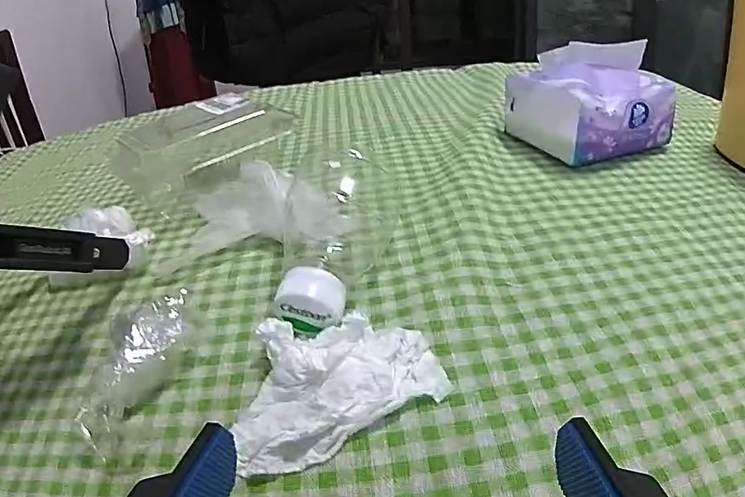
Standing equally far from each, which of the white cap seen at (311, 294) or the tissue pack seen at (585, 106) would call for the longer focal length to fill the shot?
a. the white cap
b. the tissue pack
=> a
If a list named the tissue pack seen at (585, 106) as the compact one and the white cap seen at (311, 294) as the bulky one, would the list contain an error?
a. no
b. yes
=> b
If you trim the photo inward from its right edge, which gets cut off first, the tissue pack seen at (585, 106) or the white cap seen at (311, 294)?
a. the tissue pack
b. the white cap
=> a
A graduated filter darkens the photo progressively toward its bottom edge. Which of the tissue pack seen at (585, 106) or the white cap seen at (311, 294) gets darkened more?
a. the white cap
b. the tissue pack
=> a
Facing the camera, which way do I nudge the tissue pack seen at (585, 106) so it gets nearer the white cap seen at (311, 294), my left or right?
a. right
b. left
=> a
Which would a lidar pulse from the camera bounce back from sooner: the white cap seen at (311, 294) or the tissue pack seen at (585, 106)?
a. the white cap
b. the tissue pack
=> a
